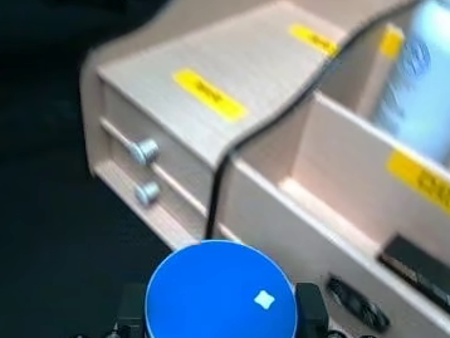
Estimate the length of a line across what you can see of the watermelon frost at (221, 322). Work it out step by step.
Actual size ≈ 4.6 cm
Edge pixels: (144, 326), (296, 319)
Apparent size = √((296 − 144)² + (326 − 319)²) = 152 px
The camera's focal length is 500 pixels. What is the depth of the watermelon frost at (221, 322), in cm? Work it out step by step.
Depth = focal length × actual size ÷ apparent size = 500 × 4.6 ÷ 152 = 15.1 cm
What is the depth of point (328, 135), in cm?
25.6
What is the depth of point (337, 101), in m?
0.280
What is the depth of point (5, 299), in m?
0.268
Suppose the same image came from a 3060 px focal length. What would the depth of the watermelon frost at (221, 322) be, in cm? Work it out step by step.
Depth = focal length × actual size ÷ apparent size = 3060 × 4.6 ÷ 152 = 92.6 cm
